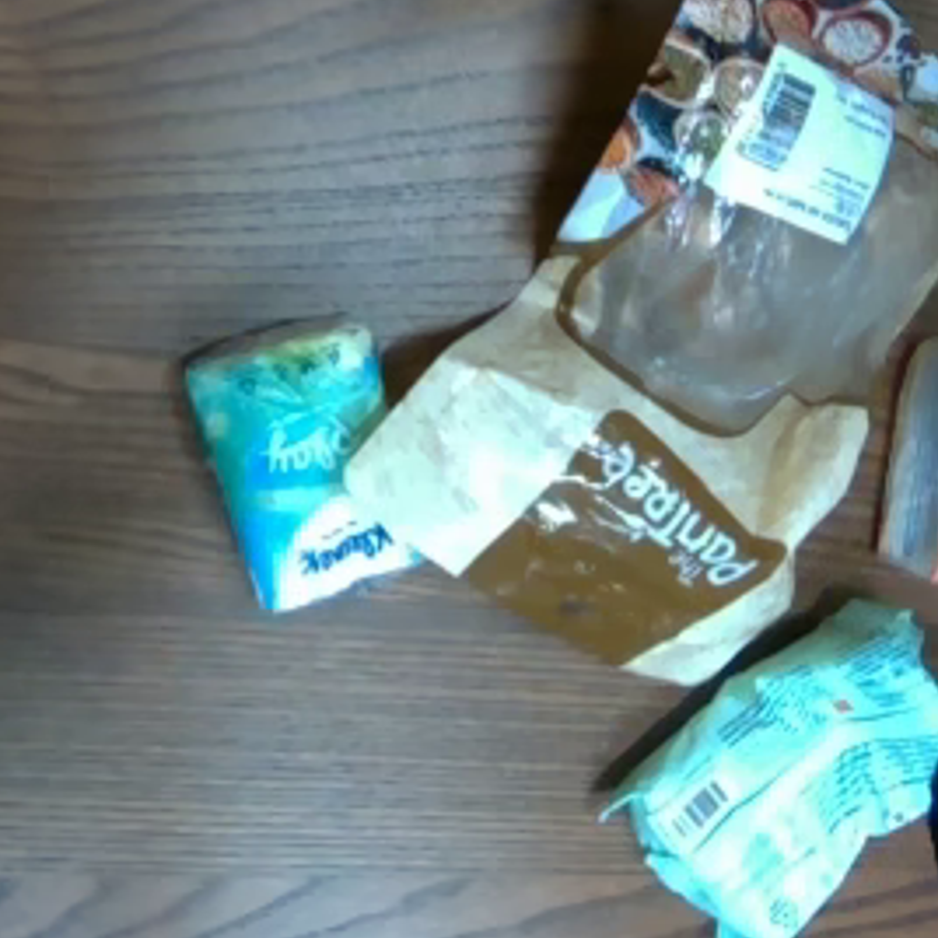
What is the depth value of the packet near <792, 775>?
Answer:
14.1 inches
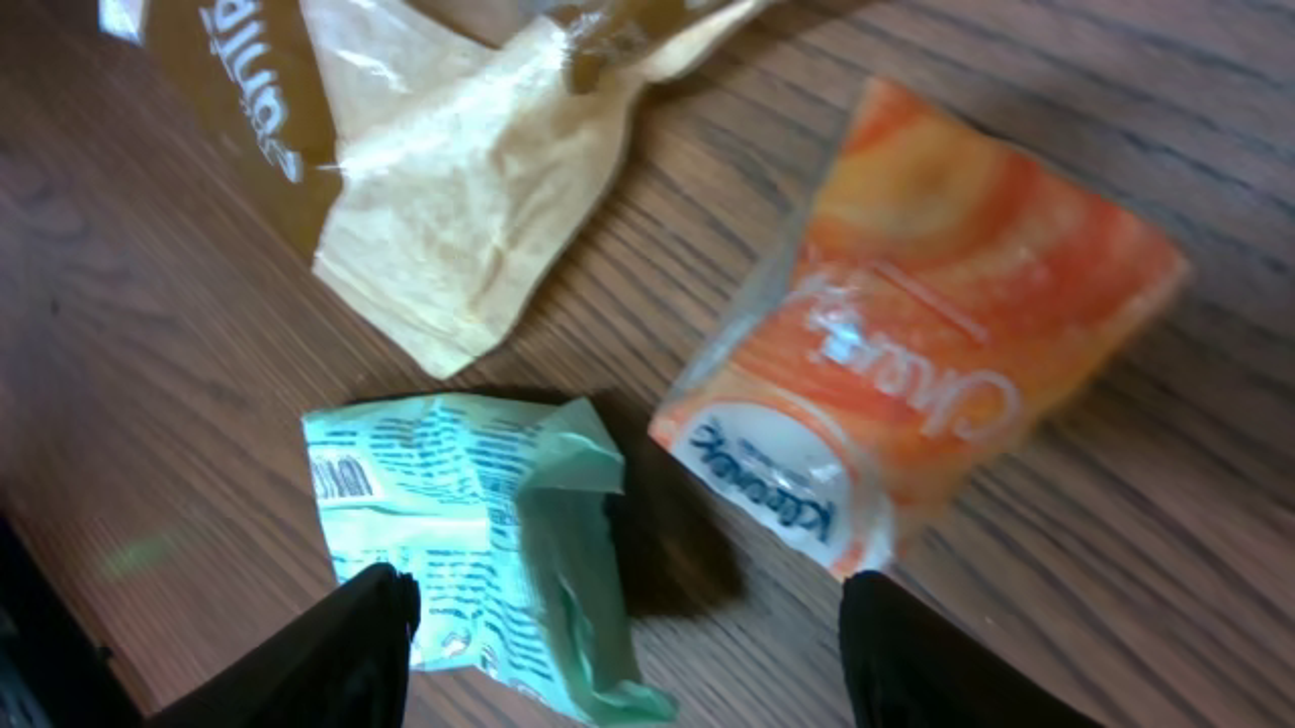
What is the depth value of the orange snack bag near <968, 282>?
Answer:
3.7 inches
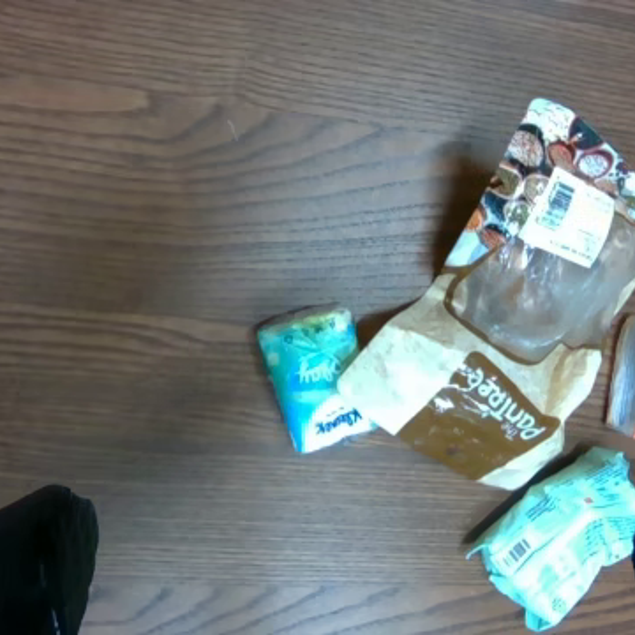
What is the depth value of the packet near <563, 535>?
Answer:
14.1 inches
